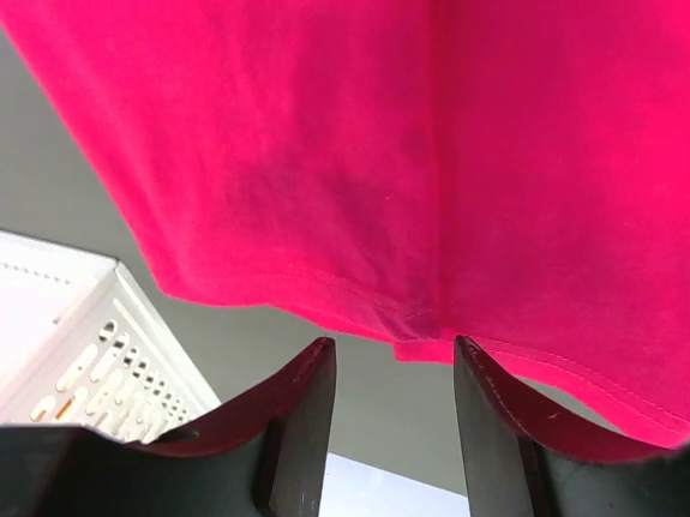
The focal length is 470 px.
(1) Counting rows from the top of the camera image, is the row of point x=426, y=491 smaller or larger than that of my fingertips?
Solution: larger
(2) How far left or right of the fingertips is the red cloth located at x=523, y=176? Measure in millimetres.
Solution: right 31 millimetres
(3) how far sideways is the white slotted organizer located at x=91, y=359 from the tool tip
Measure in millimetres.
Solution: left 146 millimetres
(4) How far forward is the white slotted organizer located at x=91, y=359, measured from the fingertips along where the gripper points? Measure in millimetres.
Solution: 36 millimetres
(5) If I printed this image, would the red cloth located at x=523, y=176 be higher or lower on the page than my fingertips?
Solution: higher
